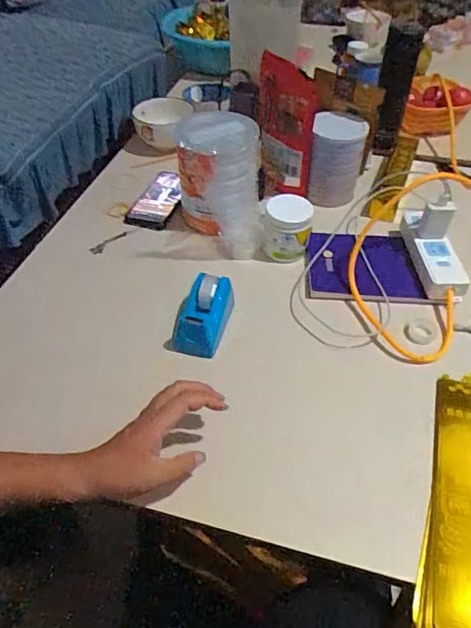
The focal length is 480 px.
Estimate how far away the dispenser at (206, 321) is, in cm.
63.2
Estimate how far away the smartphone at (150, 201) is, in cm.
86.3
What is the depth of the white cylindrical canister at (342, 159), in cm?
83.3
